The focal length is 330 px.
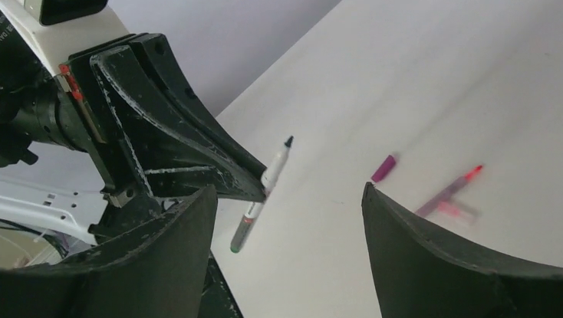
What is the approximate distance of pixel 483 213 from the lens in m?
0.350

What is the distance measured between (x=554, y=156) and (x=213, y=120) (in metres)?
0.362

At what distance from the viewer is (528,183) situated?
1.122 feet

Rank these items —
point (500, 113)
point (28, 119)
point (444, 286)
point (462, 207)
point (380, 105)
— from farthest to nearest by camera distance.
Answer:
point (380, 105), point (500, 113), point (462, 207), point (28, 119), point (444, 286)

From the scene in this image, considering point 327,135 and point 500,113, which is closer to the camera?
point 500,113

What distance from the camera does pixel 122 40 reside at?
0.199 m

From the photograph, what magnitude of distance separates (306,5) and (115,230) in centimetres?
62.9

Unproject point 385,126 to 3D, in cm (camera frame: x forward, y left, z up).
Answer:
(48.2, -15.3, 4.7)

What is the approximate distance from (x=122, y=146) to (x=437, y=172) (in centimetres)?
35.2

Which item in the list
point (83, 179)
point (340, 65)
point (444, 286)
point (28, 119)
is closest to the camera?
point (444, 286)

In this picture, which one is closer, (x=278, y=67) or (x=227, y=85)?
(x=278, y=67)

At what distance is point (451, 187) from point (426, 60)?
9.08 inches

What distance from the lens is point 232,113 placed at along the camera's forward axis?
2.324ft

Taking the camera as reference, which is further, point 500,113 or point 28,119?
point 500,113

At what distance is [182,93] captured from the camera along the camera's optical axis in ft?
0.694

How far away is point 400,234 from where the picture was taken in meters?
0.097

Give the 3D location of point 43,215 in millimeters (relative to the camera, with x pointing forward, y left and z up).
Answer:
(423, 300, -71)

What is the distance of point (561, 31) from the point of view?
418 millimetres

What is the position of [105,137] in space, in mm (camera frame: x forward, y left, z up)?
(196, 103, 13)

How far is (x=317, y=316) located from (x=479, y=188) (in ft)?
0.778

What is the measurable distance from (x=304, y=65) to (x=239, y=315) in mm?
472

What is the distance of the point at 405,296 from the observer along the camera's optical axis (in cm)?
9.3

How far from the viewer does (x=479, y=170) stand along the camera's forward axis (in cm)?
37.6
